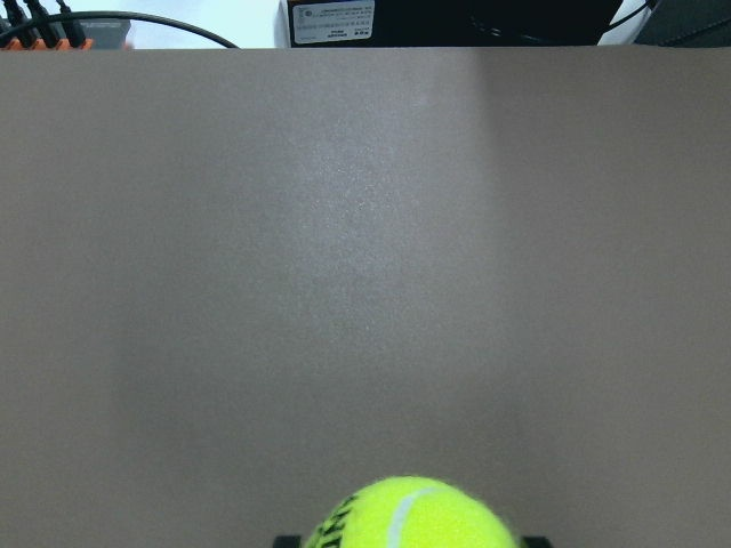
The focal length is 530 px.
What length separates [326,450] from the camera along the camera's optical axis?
191 mm

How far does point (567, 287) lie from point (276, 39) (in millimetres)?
253

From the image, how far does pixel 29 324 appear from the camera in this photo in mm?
200

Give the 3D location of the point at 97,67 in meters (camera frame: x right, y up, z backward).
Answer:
(-0.124, 0.095, -0.244)

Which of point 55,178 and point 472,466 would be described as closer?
point 472,466

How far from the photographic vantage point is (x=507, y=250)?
0.22m

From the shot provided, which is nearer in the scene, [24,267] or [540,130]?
[24,267]

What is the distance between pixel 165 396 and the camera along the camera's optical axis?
0.637 feet

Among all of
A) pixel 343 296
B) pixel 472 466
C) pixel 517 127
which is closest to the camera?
pixel 472 466

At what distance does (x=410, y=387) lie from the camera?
7.91 inches

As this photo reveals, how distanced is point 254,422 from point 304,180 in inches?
4.05

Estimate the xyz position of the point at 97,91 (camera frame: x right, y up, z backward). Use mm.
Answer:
(-122, 82, -239)

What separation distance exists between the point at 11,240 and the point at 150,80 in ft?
0.30

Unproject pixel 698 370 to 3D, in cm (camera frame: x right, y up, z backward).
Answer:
(13.3, -3.9, -21.0)

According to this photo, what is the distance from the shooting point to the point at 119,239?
0.705 feet

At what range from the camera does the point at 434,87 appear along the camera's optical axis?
0.826 ft

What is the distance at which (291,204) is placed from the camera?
0.739 feet

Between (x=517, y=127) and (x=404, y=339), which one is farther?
(x=517, y=127)

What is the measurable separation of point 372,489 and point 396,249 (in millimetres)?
103

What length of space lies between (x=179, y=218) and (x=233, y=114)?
0.183 ft

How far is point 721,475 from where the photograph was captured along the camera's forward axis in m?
0.20

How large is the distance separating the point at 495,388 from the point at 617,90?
0.533ft

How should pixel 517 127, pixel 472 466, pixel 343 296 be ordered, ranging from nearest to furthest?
pixel 472 466 → pixel 343 296 → pixel 517 127
